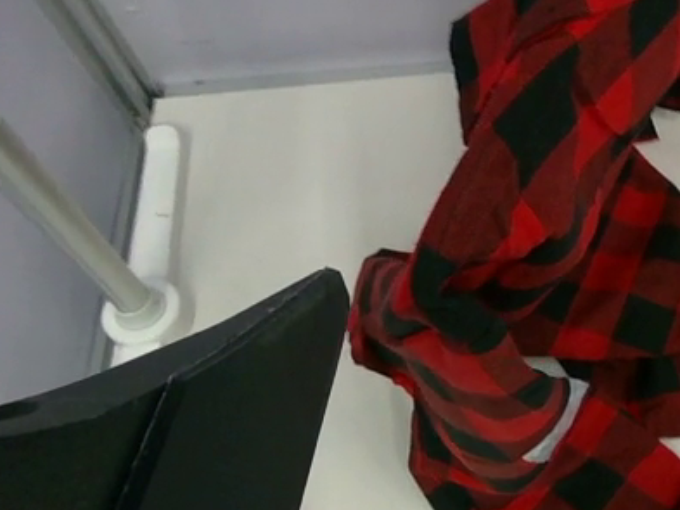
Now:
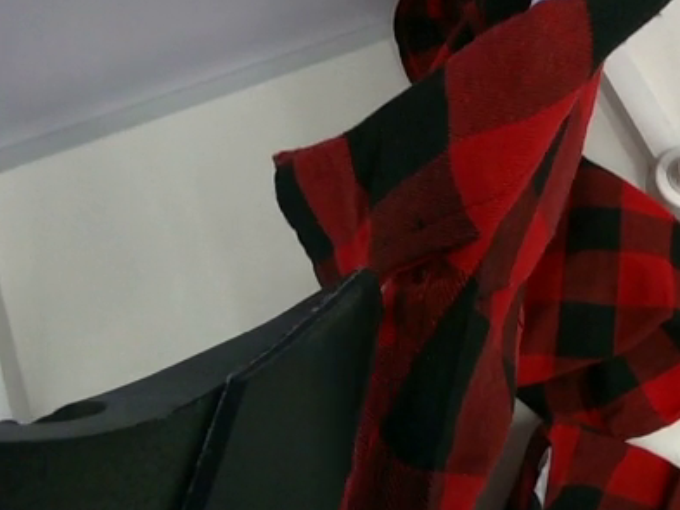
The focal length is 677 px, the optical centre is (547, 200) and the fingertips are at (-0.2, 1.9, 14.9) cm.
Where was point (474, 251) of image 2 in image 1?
[584, 25]
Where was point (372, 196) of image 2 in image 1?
[521, 11]
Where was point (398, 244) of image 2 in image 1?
[531, 27]
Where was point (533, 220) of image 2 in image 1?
[624, 76]
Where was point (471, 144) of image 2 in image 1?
out of view
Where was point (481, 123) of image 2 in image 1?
out of view
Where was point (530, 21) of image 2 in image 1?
out of view
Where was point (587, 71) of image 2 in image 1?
out of view
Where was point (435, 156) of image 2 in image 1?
out of view
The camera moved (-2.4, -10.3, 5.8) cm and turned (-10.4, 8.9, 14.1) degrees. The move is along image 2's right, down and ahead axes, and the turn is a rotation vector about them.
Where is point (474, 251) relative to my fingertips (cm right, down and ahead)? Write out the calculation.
Same point in image 1: (584, 25)
Lens distortion: small
With the camera's turn undone = (584, 25) rotated by (10.4, -8.9, -14.1) degrees = (415, -106)
Disparity in y = -106 - 251 = -357 px
Pixels from centre = -106 - 200 = -306 px
Depth = (focal length * move down - pixels from centre * move ahead) / disparity = (677 * (-10.3) - (-306) * 5.8) / (-357) = (-6973.1 - (-1774.8)) / (-357) = -5198.3 / (-357) = 14.6 cm
Right of the camera = (x - centre x) * depth / focal length = (474 - 547) * 14.6 / 677 = -1.6 cm
Down from the camera = (y - centre y) * depth / focal length = (251 - 200) * 14.6 / 677 = 1.1 cm
From the fingertips = (right, down, depth) - fingertips = (-1.6, 1.1, 14.6) - (-0.2, 1.9, 14.9) = (-1.4, -0.8, -0.3) cm
Would the fingertips close on that exact spot? yes
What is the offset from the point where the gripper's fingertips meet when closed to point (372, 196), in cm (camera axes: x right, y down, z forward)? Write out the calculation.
Same point in image 1: (521, 11)
Lens distortion: small
With the camera's turn undone = (521, 11) rotated by (10.4, -8.9, -14.1) degrees = (343, -109)
Disparity in y = -109 - 196 = -305 px
Pixels from centre = -109 - 200 = -309 px
Depth = (focal length * move down - pixels from centre * move ahead) / disparity = (677 * (-10.3) - (-309) * 5.8) / (-305) = (-6973.1 - (-1792.2)) / (-305) = -5180.9 / (-305) = 17.0 cm
Right of the camera = (x - centre x) * depth / focal length = (372 - 547) * 17.0 / 677 = -4.4 cm
Down from the camera = (y - centre y) * depth / focal length = (196 - 200) * 17.0 / 677 = -0.1 cm
From the fingertips = (right, down, depth) - fingertips = (-4.4, -0.1, 17.0) - (-0.2, 1.9, 14.9) = (-4.2, -2.0, 2.1) cm
Would the fingertips close on that exact spot? no
